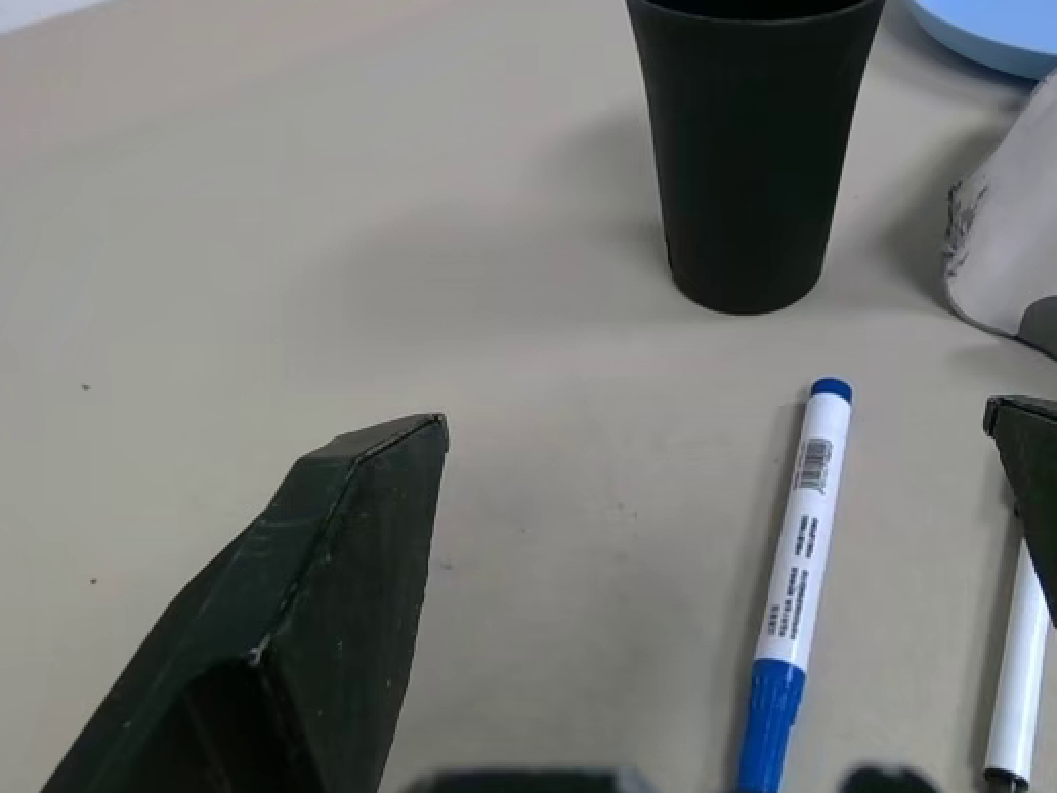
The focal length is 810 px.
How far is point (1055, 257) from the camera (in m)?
0.279
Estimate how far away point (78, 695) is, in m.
0.186
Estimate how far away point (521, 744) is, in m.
0.175
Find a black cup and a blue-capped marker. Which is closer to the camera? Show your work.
Black cup: pixel (754, 105), depth: about 20.4 cm
Blue-capped marker: pixel (789, 605), depth: about 17.8 cm
Compare the depths: 17.8 < 20.4
Closer: blue-capped marker
